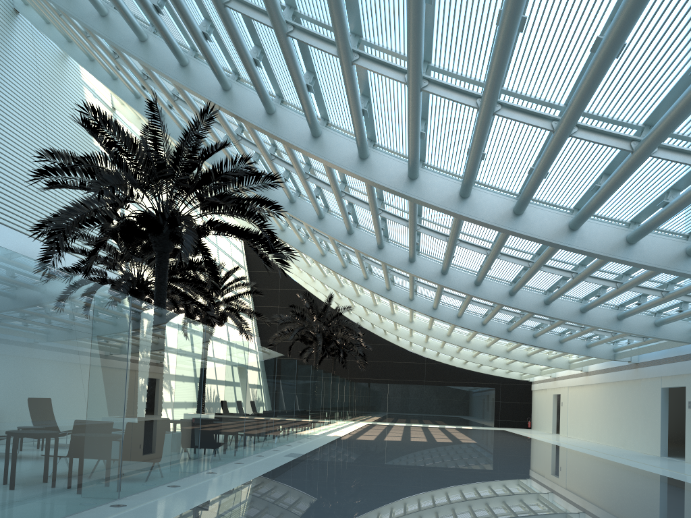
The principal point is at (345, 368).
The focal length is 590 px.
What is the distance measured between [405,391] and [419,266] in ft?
77.9

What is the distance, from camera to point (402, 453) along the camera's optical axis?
16.8 m

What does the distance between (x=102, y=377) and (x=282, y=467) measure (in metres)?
5.82

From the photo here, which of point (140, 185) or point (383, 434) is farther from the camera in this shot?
point (383, 434)

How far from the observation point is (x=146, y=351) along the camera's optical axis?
8228mm

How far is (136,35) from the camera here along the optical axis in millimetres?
10821

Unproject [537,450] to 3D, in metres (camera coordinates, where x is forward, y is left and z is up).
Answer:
(20.16, -6.58, -2.83)

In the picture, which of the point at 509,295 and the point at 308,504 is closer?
the point at 308,504

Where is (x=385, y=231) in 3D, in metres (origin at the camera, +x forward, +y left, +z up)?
(16.01, -1.09, 3.72)

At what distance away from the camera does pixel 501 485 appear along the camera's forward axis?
35.7 ft

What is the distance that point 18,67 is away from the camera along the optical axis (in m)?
17.7

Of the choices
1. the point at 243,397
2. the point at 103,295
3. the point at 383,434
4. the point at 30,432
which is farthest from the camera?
the point at 383,434

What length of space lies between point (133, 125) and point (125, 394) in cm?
2242

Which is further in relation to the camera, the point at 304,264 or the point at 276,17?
the point at 304,264

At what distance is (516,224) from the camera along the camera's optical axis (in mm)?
10035

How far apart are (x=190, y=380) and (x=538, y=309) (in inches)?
393

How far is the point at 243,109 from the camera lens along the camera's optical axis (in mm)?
10691

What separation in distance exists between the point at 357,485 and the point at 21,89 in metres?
16.3

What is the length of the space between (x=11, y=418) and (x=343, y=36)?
554 centimetres

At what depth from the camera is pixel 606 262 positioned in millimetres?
11063

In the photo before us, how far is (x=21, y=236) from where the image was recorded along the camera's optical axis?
16.3 m

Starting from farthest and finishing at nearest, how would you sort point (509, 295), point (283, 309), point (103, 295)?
point (283, 309) > point (509, 295) > point (103, 295)

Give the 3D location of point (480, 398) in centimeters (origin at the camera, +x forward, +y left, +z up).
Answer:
(3897, -896, -198)
